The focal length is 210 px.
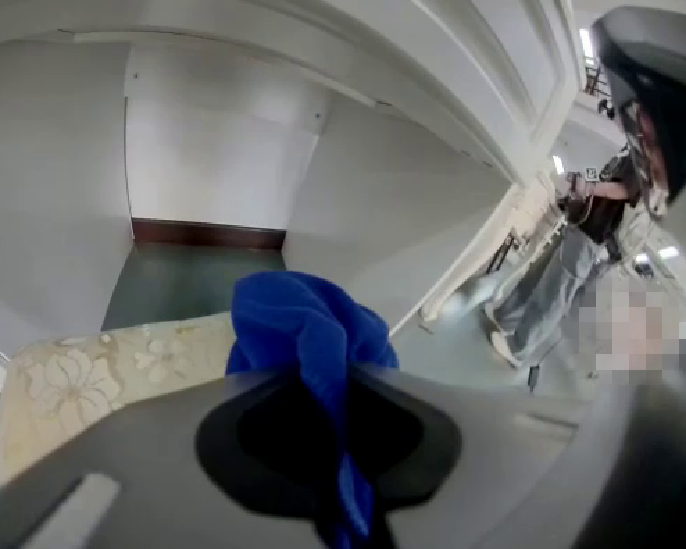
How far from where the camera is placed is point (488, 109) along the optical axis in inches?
3.80

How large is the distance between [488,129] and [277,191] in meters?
0.665

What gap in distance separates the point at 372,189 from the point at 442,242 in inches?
7.16

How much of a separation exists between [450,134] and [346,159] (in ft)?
1.096

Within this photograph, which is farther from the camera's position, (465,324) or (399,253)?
(465,324)

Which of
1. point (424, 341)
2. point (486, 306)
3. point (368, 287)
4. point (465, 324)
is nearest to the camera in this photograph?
point (368, 287)

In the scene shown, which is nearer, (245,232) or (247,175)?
(247,175)

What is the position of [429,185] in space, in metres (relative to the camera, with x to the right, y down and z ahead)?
(0.131, -0.129, 0.287)

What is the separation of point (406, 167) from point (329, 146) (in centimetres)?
30.0

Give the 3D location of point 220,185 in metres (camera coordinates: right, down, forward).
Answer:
(-0.385, -0.279, 0.555)

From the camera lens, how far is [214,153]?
1.567 feet

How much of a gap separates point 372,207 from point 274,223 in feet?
1.583

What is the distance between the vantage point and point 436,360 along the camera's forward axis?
2.621 feet

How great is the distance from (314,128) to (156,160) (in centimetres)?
48.7

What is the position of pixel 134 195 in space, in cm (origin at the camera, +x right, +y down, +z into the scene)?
(-64.6, -23.7, 43.4)

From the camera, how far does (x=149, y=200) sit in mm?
474

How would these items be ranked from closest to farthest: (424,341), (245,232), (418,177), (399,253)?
1. (418,177)
2. (399,253)
3. (245,232)
4. (424,341)

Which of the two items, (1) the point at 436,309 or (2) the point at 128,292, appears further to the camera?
(1) the point at 436,309

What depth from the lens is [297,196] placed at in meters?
0.703

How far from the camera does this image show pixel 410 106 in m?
0.141

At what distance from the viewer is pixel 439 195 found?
0.276 meters

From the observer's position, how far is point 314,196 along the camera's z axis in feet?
1.947

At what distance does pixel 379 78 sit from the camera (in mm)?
104
